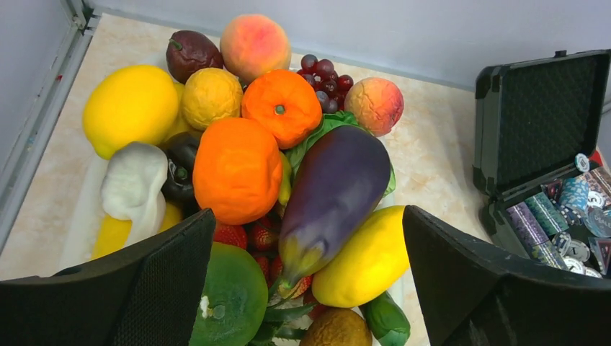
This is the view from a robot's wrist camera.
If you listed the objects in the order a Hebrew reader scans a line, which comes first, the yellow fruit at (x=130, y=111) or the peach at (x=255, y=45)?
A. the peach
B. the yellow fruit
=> A
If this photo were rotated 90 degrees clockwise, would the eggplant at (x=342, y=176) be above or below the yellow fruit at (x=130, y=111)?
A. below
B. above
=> A
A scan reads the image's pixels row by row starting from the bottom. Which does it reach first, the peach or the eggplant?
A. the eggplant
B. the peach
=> A
